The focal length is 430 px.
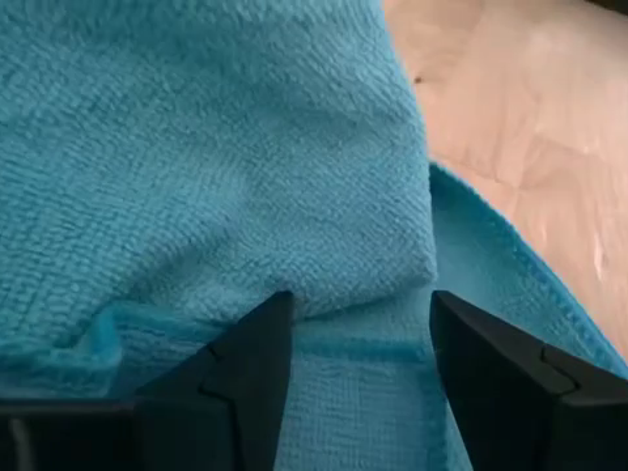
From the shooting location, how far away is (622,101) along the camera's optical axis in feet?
0.74

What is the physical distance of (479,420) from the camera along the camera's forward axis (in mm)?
79

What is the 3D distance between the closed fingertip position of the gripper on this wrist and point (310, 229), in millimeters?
26

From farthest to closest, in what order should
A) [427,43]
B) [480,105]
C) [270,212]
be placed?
[427,43] > [480,105] > [270,212]

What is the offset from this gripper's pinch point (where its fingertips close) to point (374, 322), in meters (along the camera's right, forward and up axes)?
(0.004, 0.009, -0.004)

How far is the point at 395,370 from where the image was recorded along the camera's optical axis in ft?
0.37

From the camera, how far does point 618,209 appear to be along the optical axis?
170 millimetres

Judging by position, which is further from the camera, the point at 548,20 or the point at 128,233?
the point at 548,20

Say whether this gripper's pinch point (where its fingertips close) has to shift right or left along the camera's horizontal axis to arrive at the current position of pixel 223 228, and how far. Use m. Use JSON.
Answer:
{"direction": "left", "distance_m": 0.035}

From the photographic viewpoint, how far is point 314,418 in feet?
0.34

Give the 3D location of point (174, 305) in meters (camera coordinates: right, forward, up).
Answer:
(-0.033, 0.101, -0.017)

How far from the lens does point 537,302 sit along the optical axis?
0.12m

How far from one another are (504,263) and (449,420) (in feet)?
0.18

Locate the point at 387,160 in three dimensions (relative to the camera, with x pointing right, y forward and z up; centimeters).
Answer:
(2.1, 11.7, 2.1)

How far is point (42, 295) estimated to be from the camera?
0.09 meters

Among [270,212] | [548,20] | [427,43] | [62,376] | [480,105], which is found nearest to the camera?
[62,376]

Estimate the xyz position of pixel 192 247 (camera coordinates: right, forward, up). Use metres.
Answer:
(-0.029, 0.102, -0.003)

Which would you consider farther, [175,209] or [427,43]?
[427,43]

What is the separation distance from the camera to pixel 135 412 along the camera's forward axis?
0.115 feet

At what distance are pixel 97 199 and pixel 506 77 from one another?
208 mm

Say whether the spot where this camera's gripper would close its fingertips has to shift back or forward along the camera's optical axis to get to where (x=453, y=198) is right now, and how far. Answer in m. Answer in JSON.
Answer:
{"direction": "forward", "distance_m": 0.039}

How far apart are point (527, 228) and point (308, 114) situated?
0.320 ft

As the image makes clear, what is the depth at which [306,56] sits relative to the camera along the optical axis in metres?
0.10

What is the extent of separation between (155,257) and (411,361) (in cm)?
7.2

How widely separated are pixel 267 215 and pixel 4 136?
60 millimetres

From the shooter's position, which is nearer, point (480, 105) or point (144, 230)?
point (144, 230)

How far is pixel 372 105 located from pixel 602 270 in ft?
0.35
